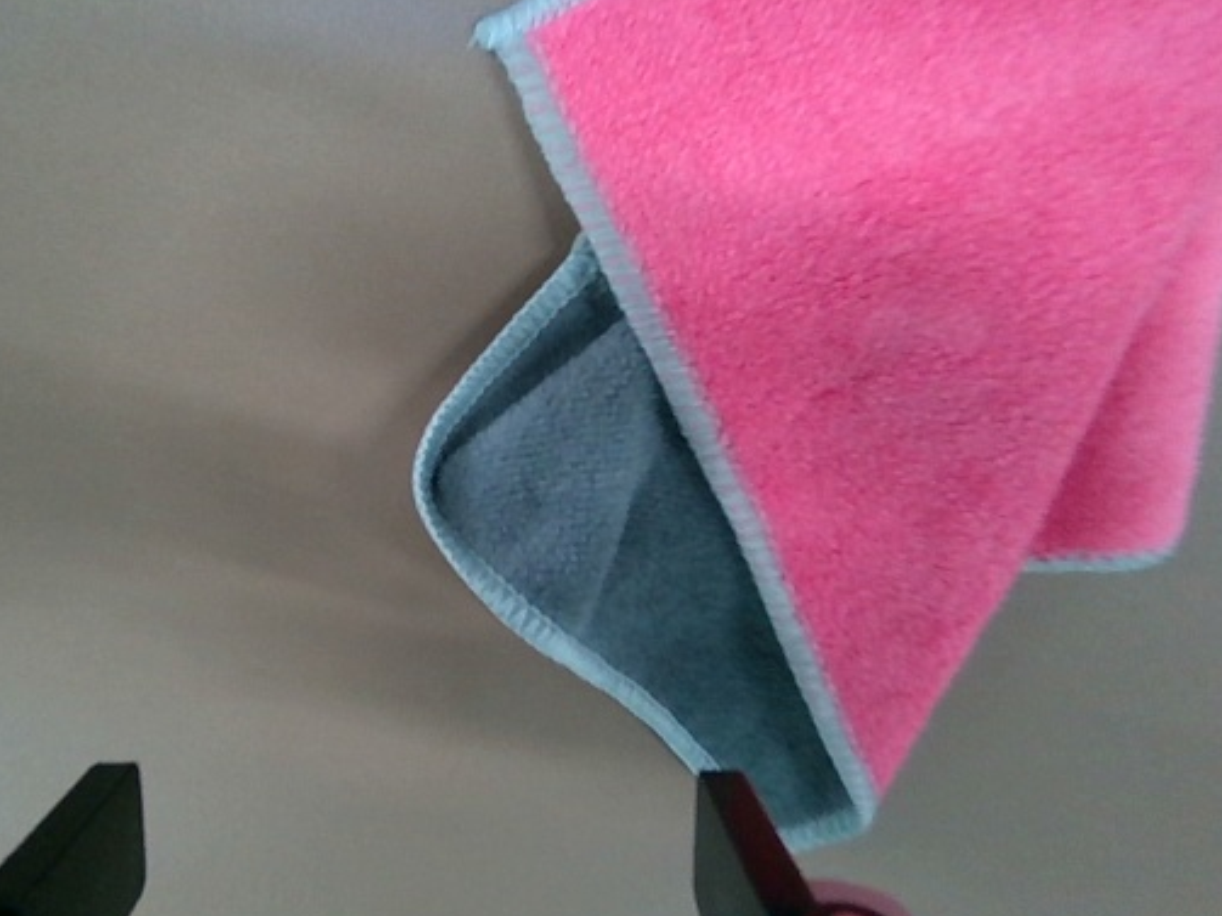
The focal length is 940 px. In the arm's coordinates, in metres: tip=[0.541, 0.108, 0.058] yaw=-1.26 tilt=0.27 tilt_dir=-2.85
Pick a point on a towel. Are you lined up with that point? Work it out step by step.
Towel: pixel (897, 129)
Where the gripper would land: (441, 608)
Gap right in the image: about 0.086 m
Gap up in the image: about 0.106 m
Image right, in the arm's axes = (cos(yaw), sin(yaw)) = (cos(-1.26), sin(-1.26)) = (0.306, -0.952)
Image up, in the arm's axes = (-sin(yaw), cos(yaw)) = (0.952, 0.306)
Move = gap right * image right + gap up * image up = 0.086 * (0.306, -0.952) + 0.106 * (0.952, 0.306) = (0.127, -0.049) m
New position = tip + move = (0.541, 0.108) + (0.127, -0.049) = (0.668, 0.059) m
Distance to move = sqrt(0.127^2 + (-0.049)^2) = 0.136 m
Lined up (within 0.02 m)? 0.136 >= 0.02, so no
